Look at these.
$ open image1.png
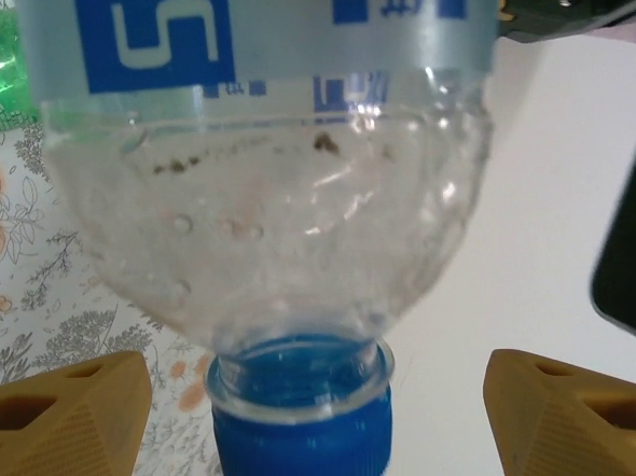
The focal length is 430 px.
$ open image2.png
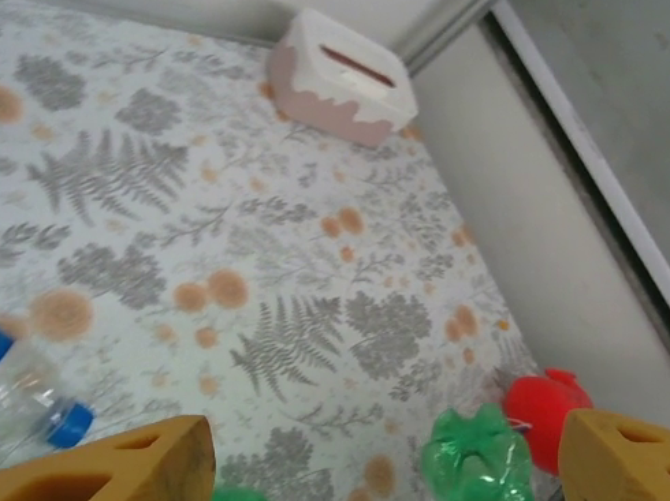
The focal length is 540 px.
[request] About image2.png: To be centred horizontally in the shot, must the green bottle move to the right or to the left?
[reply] left
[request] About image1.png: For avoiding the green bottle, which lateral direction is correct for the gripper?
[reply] right
